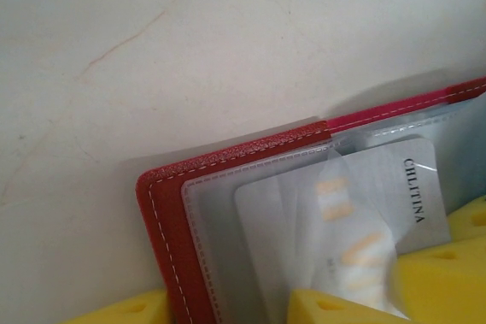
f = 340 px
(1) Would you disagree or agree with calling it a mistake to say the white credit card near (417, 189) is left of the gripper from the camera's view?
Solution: agree
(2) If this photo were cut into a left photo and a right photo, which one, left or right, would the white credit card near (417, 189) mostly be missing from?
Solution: left
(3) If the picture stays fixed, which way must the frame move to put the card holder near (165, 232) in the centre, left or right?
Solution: left
